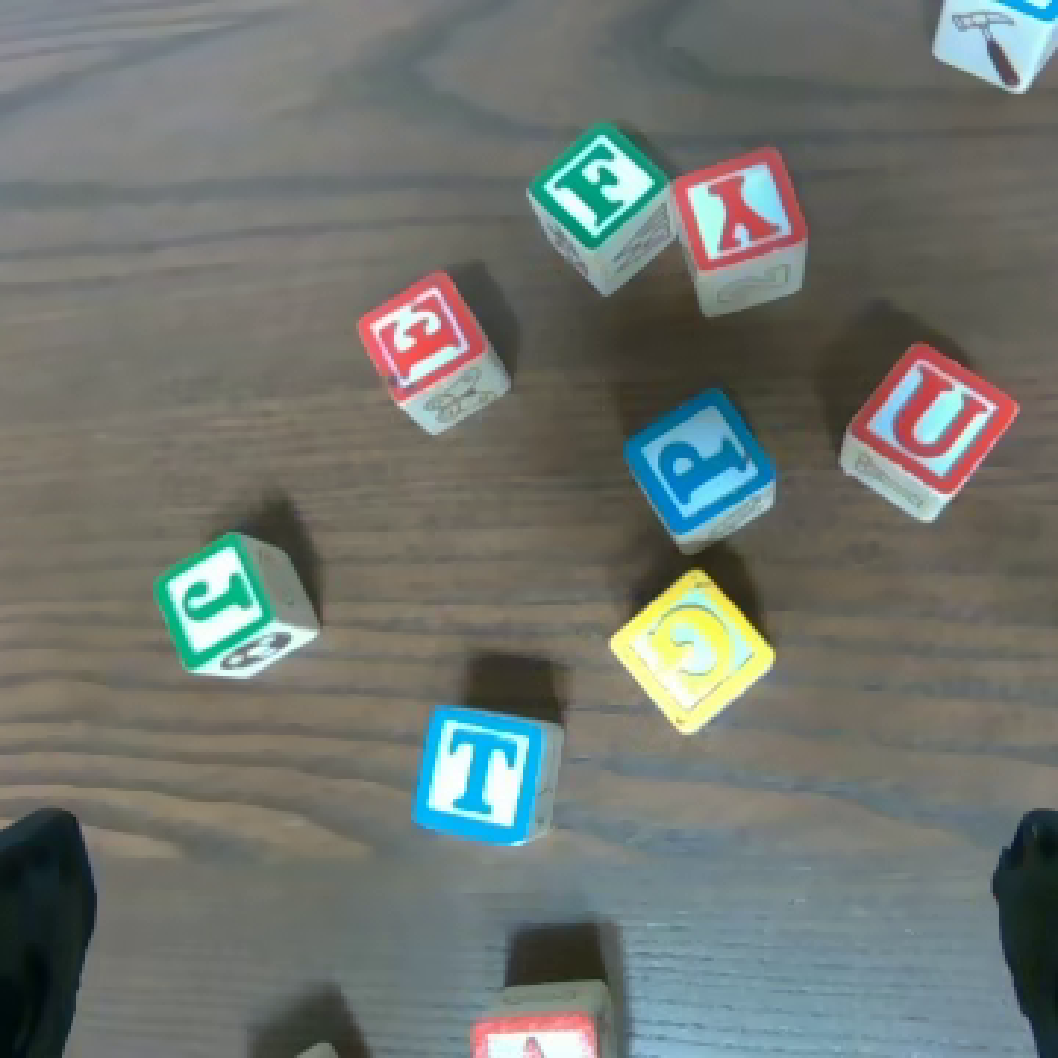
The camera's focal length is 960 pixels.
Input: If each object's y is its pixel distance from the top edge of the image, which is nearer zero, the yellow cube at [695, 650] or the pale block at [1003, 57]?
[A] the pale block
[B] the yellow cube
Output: A
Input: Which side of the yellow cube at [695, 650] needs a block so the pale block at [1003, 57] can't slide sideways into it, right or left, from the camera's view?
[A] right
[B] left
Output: A
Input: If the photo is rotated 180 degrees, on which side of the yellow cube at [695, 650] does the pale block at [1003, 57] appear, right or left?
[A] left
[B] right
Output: A
